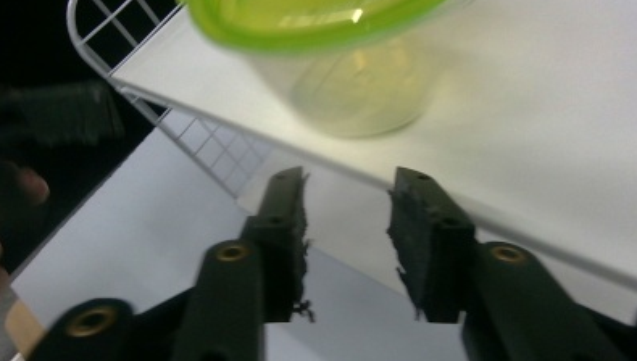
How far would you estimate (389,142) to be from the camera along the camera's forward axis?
151 mm

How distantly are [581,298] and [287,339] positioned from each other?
23.3cm

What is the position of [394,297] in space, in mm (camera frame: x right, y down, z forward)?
(65, 101, 303)

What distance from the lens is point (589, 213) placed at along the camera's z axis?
117mm

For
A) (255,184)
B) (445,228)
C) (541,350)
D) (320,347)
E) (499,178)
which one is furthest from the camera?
(255,184)

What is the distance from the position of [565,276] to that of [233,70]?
0.281m

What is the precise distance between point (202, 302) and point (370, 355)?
0.266m

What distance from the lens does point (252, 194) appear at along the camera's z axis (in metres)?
0.392

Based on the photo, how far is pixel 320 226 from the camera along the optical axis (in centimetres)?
34.7

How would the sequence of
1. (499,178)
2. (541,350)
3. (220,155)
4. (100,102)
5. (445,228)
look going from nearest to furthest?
(541,350) < (445,228) < (499,178) < (100,102) < (220,155)

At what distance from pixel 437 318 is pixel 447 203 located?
26 millimetres

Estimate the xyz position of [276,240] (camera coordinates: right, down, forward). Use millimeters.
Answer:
(-9, 13, 76)

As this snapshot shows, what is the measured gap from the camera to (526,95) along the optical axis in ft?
0.486

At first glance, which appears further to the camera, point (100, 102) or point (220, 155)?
point (220, 155)

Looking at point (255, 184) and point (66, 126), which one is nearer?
point (66, 126)

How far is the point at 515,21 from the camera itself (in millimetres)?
173

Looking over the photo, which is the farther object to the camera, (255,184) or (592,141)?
(255,184)

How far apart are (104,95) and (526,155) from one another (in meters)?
0.179

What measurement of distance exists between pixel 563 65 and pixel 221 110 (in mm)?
163

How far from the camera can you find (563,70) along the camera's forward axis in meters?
0.150

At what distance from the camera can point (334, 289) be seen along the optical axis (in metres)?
0.323

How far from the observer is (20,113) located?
0.157 meters

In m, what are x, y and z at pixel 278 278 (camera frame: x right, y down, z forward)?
(-0.009, 0.022, 0.078)
